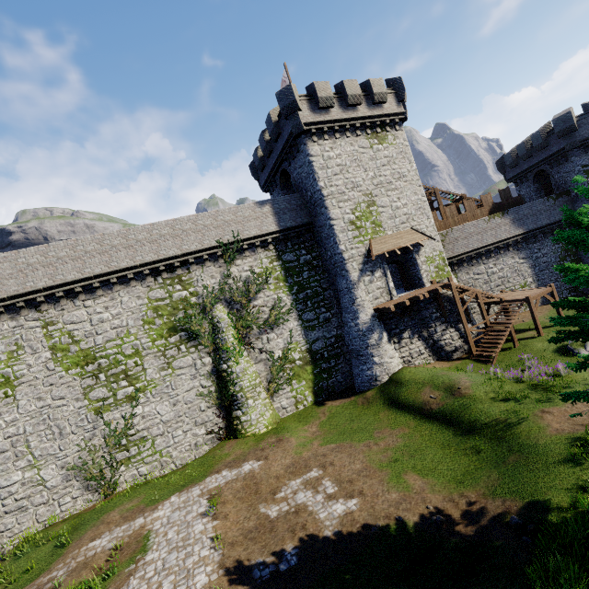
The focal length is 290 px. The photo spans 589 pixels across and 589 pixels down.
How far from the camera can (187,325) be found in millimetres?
20219

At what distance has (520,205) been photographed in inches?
1123

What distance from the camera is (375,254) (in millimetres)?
21891

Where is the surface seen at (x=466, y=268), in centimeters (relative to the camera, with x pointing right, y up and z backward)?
(1655, 253, -2839)

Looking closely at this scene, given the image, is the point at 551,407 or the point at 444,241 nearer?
the point at 551,407

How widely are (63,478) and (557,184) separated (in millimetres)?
48072

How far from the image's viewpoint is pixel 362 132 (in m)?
23.6

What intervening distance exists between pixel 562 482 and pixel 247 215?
843 inches

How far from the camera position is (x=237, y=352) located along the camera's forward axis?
813 inches

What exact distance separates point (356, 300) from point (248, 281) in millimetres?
8295

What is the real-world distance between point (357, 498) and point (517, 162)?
3959 centimetres

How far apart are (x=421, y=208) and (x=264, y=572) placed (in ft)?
83.1

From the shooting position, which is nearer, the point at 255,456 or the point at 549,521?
the point at 549,521

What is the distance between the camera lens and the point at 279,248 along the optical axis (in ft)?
76.9

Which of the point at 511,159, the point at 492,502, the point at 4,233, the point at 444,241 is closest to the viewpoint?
the point at 492,502

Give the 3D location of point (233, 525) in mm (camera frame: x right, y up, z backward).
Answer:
(-2664, -10036, -12820)

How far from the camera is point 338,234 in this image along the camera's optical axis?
21938 millimetres

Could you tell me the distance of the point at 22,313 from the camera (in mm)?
17469

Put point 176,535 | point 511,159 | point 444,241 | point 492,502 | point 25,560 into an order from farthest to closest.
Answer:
point 511,159 → point 444,241 → point 25,560 → point 176,535 → point 492,502

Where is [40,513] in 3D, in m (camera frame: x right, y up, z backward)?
(-14.60, -12.58, -16.95)

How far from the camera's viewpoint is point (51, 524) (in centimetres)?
1706

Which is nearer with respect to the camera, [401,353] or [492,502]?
[492,502]

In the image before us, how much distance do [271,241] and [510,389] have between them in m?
17.8
